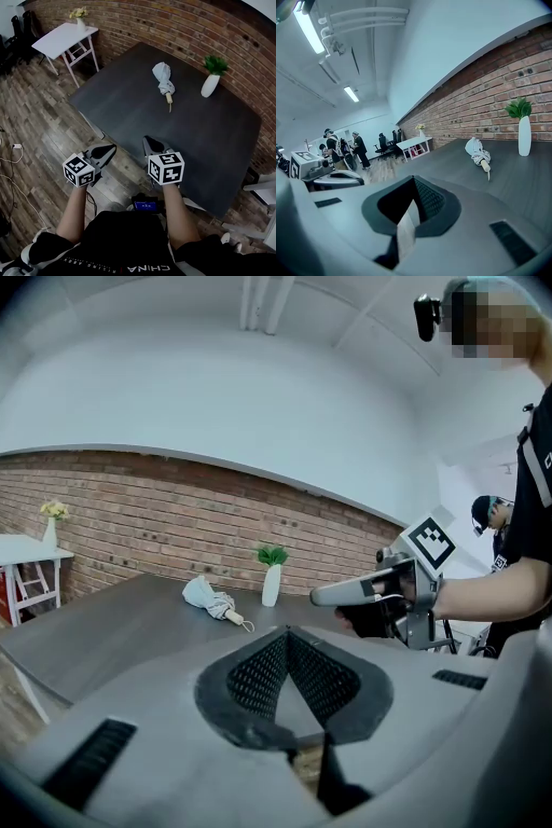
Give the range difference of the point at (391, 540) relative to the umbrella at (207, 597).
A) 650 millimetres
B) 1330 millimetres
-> A
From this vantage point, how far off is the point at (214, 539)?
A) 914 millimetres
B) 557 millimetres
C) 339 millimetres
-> A
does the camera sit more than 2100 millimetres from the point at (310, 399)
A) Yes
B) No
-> B
